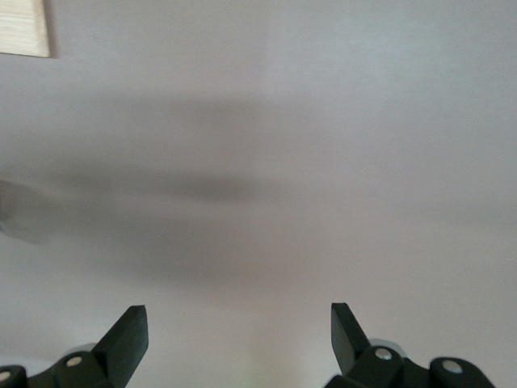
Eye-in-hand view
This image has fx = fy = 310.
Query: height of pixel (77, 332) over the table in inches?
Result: Pixel (77, 332) is 0.0in above the table.
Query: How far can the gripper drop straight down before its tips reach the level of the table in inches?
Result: The fingertips are 11.0in off the table.
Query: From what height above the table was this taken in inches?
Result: The camera is 16.2in above the table.
